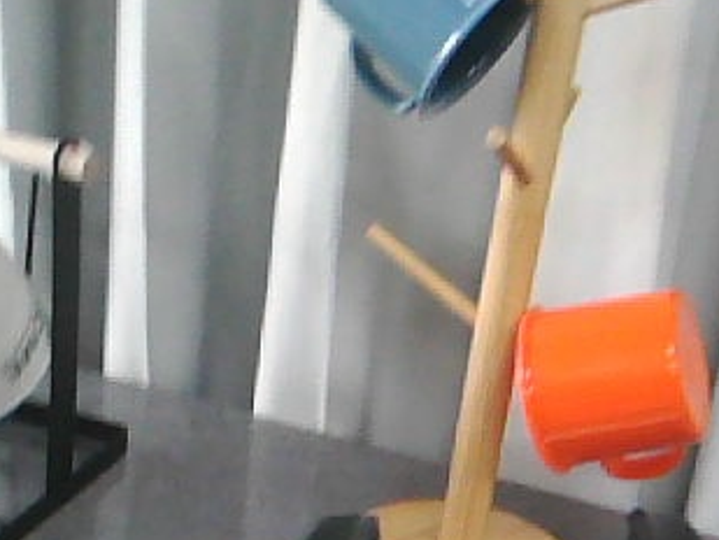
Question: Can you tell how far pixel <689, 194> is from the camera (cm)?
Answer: Maybe 58 centimeters.

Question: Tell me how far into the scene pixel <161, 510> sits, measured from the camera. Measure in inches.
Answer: I'd say 24 inches.

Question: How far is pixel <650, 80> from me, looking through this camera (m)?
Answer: 0.56 meters.

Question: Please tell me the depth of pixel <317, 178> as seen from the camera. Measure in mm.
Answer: 653 millimeters, roughly.

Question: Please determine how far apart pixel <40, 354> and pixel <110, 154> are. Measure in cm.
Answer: ~20 centimeters

